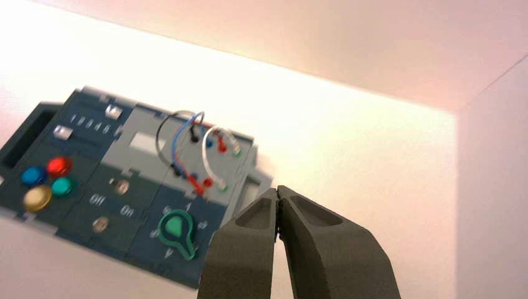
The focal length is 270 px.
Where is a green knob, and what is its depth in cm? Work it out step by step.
Location: (61, 186)
Opposite edges: (51, 186), (71, 186)
Apparent size = 71 - 51 = 20 px
Physical size: about 2.7 cm
Depth = focal length * physical size / apparent size = 270 * 2.7 / 20 = 36.5 cm
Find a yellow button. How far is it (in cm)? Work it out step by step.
Location: (37, 197)
Opposite edges: (29, 190), (45, 206)
Apparent size = sqrt((45 - 29)^2 + (206 - 190)^2) = 23 px
Physical size: about 3.1 cm
Depth = focal length * physical size / apparent size = 270 * 3.1 / 23 = 36.4 cm
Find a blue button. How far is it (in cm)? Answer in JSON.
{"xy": [33, 177], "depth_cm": 36.4}
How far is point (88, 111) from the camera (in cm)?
41.9
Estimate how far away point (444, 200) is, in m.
0.46
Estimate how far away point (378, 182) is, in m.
0.47
